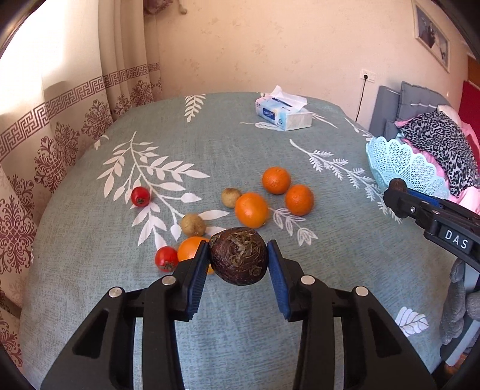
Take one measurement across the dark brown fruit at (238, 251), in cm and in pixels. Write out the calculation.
Physical size ≈ 3.8 cm
Edge pixels: (237, 227), (240, 286)
Size in the image = sqrt((240 - 237)^2 + (286 - 227)^2) = 59 px
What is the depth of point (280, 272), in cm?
8.3
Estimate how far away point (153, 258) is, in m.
0.183
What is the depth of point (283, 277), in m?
0.078
